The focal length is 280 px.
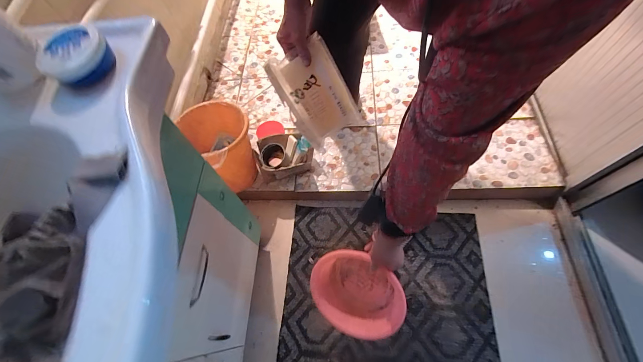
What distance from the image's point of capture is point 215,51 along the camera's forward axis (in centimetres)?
139.0

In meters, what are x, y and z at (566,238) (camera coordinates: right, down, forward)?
(0.826, 0.192, 0.951)

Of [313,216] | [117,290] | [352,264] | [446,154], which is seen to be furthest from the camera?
[313,216]

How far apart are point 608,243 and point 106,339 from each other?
4.290 ft

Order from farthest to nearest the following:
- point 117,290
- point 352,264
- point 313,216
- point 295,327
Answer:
point 313,216, point 295,327, point 352,264, point 117,290

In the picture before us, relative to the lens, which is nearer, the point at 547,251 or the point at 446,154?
the point at 446,154

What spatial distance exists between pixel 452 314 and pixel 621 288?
20.49 inches

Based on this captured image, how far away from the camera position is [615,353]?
0.80 meters

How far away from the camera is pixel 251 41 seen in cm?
143.6

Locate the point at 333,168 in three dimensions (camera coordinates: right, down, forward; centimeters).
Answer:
(4.6, -4.7, 105.8)

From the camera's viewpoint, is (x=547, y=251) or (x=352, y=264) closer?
(x=352, y=264)

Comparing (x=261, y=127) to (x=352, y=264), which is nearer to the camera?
(x=352, y=264)

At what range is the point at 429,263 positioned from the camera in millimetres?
944

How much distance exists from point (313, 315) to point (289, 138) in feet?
1.95

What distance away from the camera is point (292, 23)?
22.71 inches

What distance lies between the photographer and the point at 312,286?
741 millimetres

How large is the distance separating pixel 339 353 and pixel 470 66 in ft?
2.85

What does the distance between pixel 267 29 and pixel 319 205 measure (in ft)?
3.36

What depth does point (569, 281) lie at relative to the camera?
0.91 meters

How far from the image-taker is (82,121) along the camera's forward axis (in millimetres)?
305

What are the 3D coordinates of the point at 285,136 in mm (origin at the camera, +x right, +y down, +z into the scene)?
(-133, -164, 1037)

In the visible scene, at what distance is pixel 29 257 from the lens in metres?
0.30

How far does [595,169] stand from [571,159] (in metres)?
0.10
